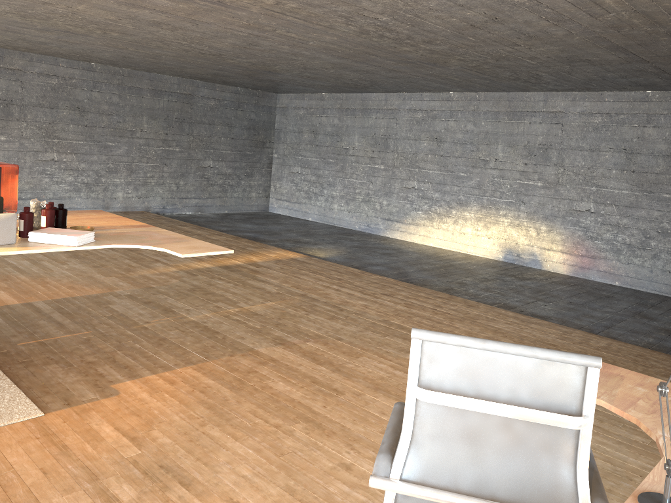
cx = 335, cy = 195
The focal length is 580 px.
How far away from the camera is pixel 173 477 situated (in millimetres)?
2443

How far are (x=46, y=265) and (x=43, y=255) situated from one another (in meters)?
0.54

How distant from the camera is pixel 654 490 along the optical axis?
4.27ft

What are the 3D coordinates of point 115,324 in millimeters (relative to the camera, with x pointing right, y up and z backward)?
(-1640, -961, -4302)

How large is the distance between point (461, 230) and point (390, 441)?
26.7 ft

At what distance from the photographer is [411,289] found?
244 inches

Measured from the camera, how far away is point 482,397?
1410 millimetres

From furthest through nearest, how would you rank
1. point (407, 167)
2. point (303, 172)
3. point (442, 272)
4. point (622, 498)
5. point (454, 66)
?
point (303, 172), point (407, 167), point (442, 272), point (454, 66), point (622, 498)

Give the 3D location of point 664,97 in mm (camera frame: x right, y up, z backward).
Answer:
(4207, 1245, -7390)

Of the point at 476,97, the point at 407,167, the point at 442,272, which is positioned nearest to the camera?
the point at 442,272

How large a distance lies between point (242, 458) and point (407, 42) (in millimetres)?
4138

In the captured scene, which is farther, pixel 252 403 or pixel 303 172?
pixel 303 172

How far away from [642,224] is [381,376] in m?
5.41

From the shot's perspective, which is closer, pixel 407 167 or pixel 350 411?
pixel 350 411

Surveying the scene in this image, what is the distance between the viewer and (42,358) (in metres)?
3.57

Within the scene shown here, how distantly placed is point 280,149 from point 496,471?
11384 mm

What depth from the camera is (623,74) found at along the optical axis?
638cm

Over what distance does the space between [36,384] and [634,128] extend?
7404mm

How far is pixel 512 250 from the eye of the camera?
8832 millimetres

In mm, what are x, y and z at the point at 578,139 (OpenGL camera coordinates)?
(3418, 791, -8143)

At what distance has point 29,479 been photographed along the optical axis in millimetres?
2347

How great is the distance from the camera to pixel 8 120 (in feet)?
29.0
